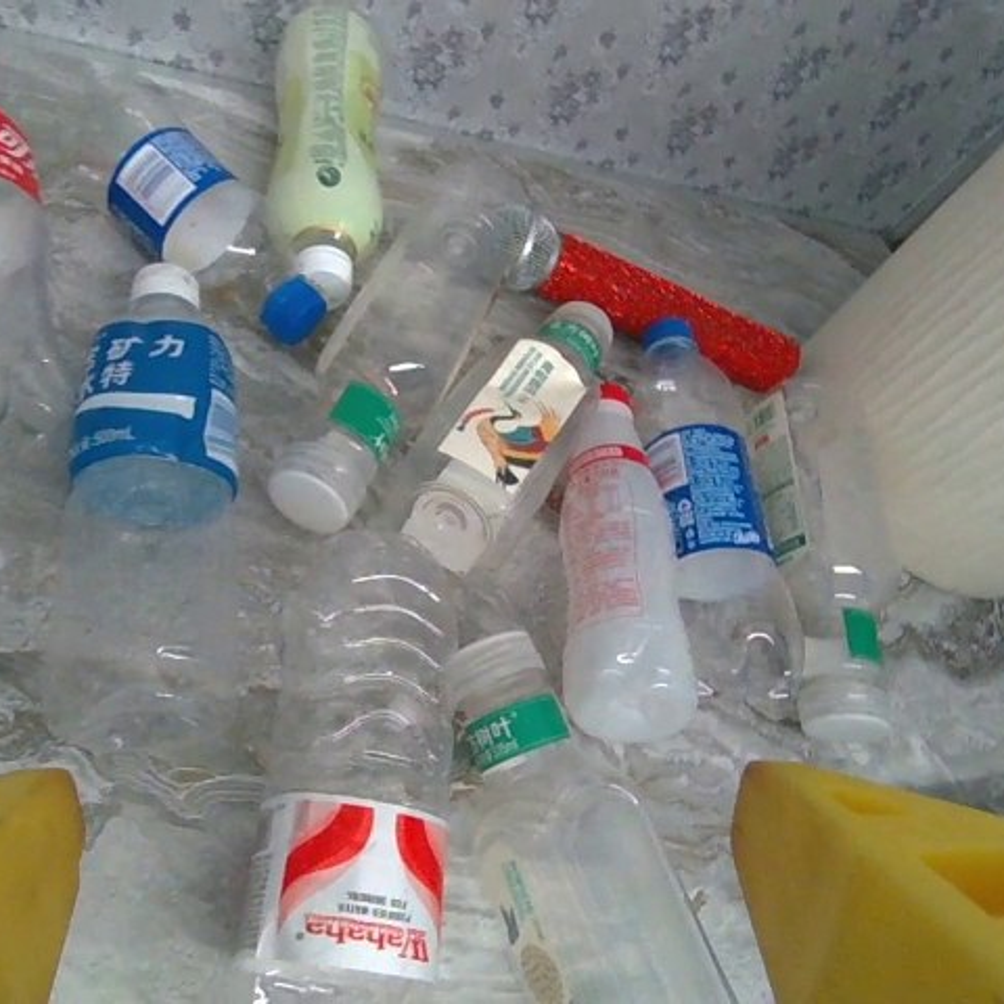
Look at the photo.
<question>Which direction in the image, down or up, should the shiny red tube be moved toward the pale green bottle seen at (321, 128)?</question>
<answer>up</answer>
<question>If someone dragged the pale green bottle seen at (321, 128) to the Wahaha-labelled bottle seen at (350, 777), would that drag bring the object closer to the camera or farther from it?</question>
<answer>closer</answer>
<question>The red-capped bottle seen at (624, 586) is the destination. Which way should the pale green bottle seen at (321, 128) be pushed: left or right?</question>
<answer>right</answer>
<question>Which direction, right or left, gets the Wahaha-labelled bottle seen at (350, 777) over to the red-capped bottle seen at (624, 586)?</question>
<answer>right</answer>
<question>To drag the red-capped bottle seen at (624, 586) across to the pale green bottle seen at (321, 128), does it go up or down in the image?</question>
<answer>up</answer>
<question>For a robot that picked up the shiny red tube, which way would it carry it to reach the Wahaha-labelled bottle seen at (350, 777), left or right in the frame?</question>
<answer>left</answer>
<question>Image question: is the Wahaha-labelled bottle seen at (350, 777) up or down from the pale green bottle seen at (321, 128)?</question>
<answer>down</answer>
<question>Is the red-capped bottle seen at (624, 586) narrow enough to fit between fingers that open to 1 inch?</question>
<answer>No.</answer>
